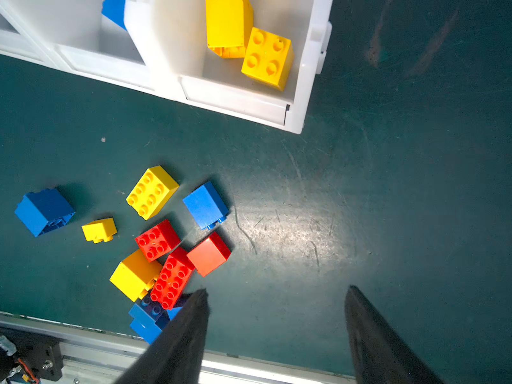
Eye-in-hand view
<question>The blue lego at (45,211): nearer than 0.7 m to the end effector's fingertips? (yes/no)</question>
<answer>yes</answer>
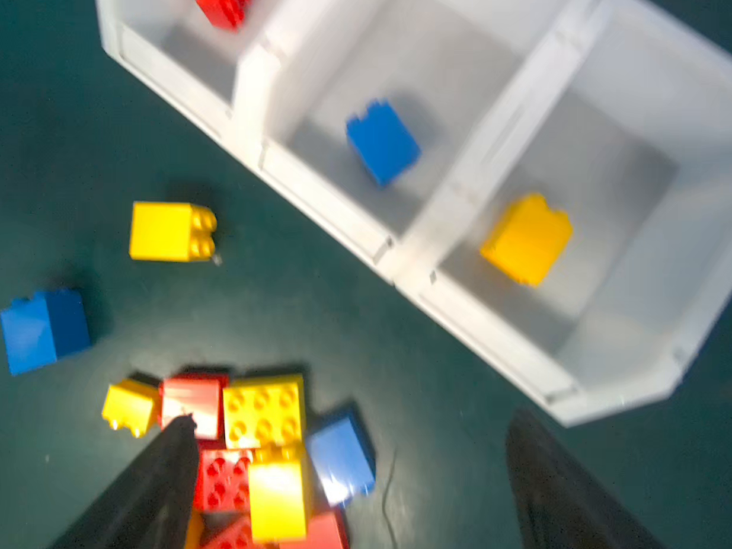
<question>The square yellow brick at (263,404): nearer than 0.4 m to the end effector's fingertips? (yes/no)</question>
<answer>yes</answer>
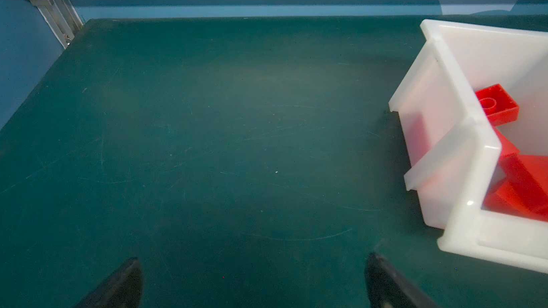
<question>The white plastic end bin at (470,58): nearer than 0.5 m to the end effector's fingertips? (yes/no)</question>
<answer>yes</answer>
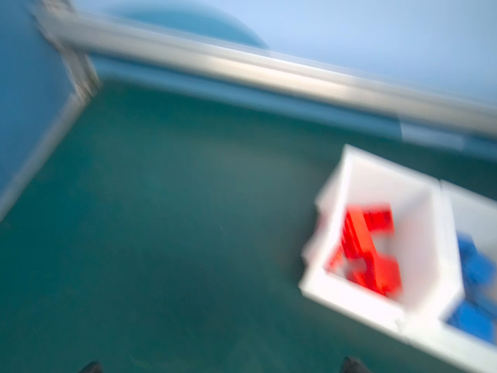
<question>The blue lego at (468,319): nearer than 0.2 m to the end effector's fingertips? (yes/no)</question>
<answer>no</answer>
